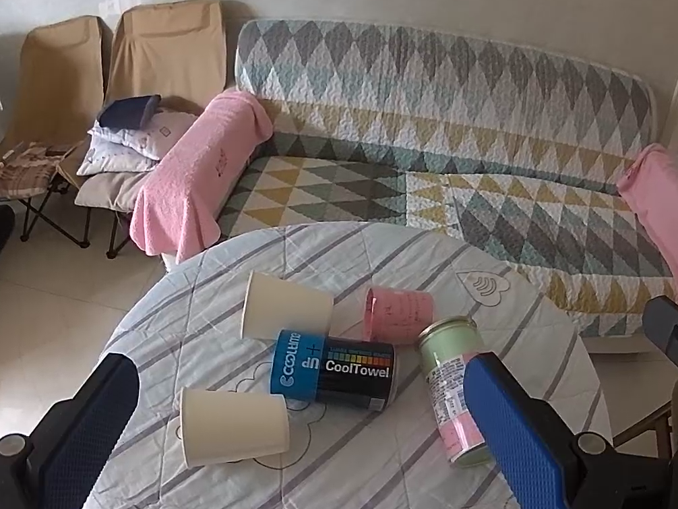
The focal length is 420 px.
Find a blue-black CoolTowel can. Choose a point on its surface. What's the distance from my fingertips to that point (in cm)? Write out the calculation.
Where the fingertips would meet: at (297, 347), depth ≈ 13.1 cm
Blue-black CoolTowel can: at (313, 366), depth ≈ 35.0 cm
Forward = object depth - fingertip depth = 35.0 - 13.1 = 21.9 cm
Right of the fingertips ≈ 1.3 cm
Down from the fingertips ≈ 7.5 cm
Distance = sqrt(forward^2 + right^2 + down^2) = sqrt(21.9^2 + 1.3^2 + 7.5^2) = 23.2 cm
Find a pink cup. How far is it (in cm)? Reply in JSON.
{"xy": [395, 314], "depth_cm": 39.3}
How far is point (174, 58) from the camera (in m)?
1.448
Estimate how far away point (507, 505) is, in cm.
28.2
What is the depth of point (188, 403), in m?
0.310
